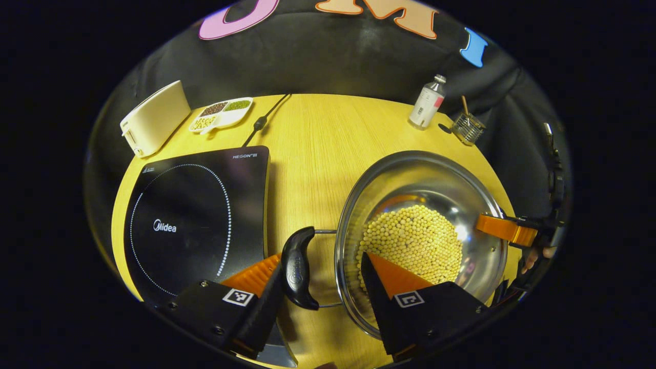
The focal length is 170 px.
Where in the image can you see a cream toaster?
(154, 118)

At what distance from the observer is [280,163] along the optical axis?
0.254 meters

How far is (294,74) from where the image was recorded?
1.138ft

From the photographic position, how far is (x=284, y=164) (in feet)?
0.832

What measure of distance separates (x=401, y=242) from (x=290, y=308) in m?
0.153

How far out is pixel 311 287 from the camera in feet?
0.504

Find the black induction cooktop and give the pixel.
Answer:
(195, 215)

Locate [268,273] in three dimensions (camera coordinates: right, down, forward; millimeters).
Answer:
(-44, 72, 99)

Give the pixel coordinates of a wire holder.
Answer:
[469, 128]

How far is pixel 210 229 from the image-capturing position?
0.131 m

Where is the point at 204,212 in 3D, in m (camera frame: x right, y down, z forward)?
(-0.136, 0.031, 0.140)

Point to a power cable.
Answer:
(261, 120)

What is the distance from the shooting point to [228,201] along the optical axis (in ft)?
0.507

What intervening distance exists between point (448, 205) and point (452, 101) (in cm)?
57.0

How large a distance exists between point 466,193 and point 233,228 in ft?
0.925

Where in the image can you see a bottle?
(426, 102)

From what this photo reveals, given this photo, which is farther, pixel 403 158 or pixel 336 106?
pixel 336 106

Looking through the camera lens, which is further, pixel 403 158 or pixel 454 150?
pixel 454 150

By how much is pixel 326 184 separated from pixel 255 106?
12.76 inches

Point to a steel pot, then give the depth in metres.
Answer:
[410,169], 0.165 metres

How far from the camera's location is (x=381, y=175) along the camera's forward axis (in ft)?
0.501

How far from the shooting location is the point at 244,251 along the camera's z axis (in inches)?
5.02
